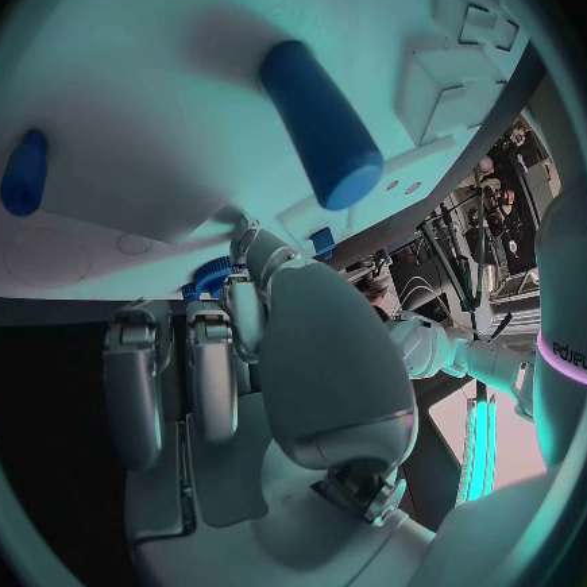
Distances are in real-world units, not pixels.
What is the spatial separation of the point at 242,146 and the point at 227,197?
2.5 cm

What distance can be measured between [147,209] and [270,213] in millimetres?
90

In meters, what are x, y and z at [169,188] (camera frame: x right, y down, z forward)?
(-0.050, -0.034, 0.057)

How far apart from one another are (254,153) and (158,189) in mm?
43

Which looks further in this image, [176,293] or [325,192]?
[176,293]

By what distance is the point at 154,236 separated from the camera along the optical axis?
7.1 cm

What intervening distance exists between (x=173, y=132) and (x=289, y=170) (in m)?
0.068

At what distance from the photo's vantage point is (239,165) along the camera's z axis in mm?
71

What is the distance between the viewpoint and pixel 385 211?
0.227 metres

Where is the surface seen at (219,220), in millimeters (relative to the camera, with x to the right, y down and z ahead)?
(-49, -39, 110)

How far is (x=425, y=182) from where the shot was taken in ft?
0.610

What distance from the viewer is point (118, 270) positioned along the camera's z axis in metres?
0.094

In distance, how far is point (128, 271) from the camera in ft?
0.336

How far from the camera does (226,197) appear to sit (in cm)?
8.1

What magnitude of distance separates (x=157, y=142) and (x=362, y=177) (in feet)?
0.211

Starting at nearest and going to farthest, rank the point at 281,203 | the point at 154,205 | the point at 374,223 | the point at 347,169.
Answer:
1. the point at 347,169
2. the point at 154,205
3. the point at 281,203
4. the point at 374,223

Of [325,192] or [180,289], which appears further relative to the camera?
[180,289]

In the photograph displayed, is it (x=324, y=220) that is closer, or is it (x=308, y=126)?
(x=308, y=126)

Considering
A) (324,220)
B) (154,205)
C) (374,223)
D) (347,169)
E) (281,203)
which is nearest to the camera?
(347,169)

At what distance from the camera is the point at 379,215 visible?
0.235 metres

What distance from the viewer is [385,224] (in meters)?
0.318

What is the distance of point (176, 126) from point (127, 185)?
26 mm

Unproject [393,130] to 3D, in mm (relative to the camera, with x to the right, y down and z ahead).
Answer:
(69, -86, 92)
